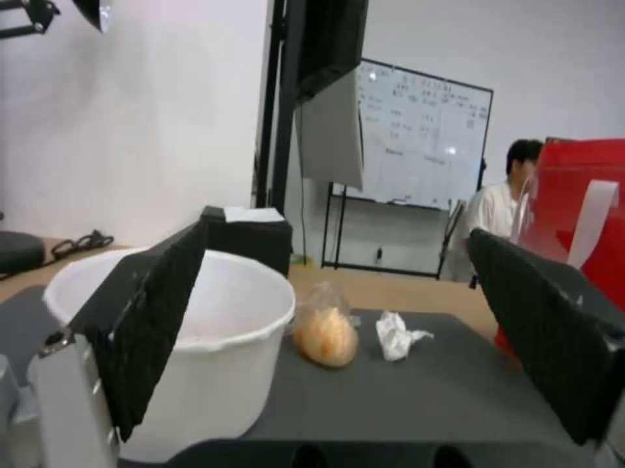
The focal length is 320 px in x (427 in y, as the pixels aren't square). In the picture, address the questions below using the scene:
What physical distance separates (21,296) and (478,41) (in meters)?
3.602

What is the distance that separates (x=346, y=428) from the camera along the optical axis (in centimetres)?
33.0

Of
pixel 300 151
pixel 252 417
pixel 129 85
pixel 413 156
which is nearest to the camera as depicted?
pixel 252 417

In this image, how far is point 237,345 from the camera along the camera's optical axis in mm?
244

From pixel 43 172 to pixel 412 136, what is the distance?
2838mm

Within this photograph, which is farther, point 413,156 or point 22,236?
point 413,156

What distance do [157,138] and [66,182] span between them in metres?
0.224

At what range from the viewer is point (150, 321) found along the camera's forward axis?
84 mm

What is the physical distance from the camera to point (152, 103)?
745 millimetres

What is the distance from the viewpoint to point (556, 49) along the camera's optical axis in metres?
3.214

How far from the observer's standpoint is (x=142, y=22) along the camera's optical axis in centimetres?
71.4

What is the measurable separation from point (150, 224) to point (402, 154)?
2635 millimetres

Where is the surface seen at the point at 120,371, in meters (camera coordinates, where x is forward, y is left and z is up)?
(0.072, 0.044, -0.024)

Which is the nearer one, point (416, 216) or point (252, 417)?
point (252, 417)

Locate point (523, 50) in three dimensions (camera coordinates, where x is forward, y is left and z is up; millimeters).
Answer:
(3140, -2132, 1392)

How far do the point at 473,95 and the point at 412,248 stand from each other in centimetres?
127.1

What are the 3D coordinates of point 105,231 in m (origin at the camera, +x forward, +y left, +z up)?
(0.770, 0.503, 0.007)

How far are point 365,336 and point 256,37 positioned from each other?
1.909 feet

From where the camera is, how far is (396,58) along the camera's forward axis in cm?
290.6

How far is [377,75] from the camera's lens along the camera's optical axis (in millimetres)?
2822

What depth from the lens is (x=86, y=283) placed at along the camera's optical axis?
12.53 inches

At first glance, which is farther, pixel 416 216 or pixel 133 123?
pixel 416 216

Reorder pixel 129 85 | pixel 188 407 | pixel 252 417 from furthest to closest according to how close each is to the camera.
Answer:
1. pixel 129 85
2. pixel 252 417
3. pixel 188 407
